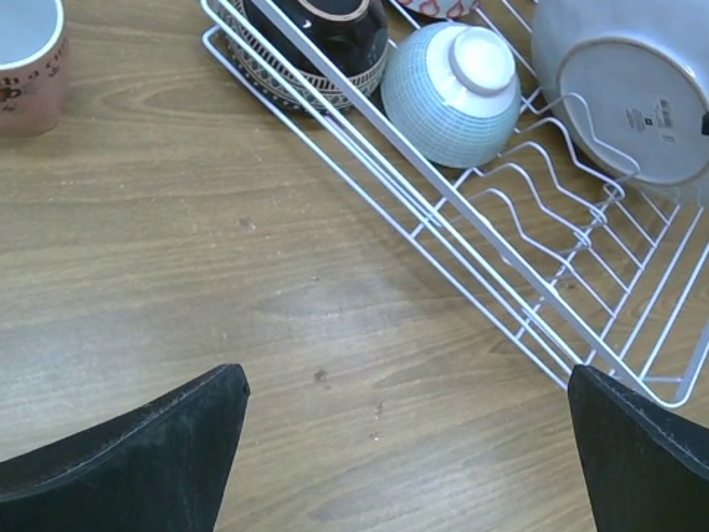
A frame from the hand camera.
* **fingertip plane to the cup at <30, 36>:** 8.0 in
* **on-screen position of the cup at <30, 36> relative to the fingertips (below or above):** Above
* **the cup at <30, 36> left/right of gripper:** Left
